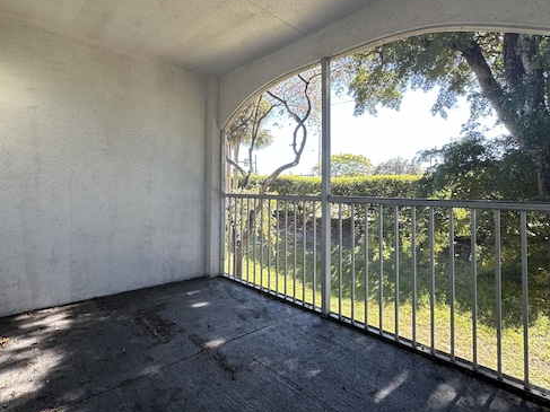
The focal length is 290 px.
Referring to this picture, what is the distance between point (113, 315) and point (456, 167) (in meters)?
3.39

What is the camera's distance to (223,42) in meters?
2.96

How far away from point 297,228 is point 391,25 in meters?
2.16

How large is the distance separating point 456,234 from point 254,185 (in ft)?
9.04

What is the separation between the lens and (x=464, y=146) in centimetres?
268

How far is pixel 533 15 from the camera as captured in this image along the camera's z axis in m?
1.82

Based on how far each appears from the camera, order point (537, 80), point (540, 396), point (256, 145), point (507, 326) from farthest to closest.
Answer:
1. point (256, 145)
2. point (507, 326)
3. point (537, 80)
4. point (540, 396)

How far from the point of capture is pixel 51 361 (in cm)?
196

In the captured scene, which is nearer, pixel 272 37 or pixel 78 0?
pixel 78 0

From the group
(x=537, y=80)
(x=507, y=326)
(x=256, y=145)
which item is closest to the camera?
(x=537, y=80)

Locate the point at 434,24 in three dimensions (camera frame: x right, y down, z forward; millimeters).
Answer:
(1140, -1336, 2155)

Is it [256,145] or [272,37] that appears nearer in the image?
[272,37]

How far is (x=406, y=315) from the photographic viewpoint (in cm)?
371

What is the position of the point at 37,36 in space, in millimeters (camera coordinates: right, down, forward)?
(-2318, -1655, 2465)

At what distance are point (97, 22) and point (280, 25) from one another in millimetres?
1747

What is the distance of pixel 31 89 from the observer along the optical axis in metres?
2.47

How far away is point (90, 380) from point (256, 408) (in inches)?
41.4

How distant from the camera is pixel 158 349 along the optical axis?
220 cm

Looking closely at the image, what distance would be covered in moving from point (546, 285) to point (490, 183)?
0.88m

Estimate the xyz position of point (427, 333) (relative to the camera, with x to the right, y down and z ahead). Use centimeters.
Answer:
(171, 144, 372)

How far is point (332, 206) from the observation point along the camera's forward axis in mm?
2994

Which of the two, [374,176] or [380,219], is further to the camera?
[374,176]

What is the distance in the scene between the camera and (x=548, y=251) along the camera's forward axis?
8.43 ft
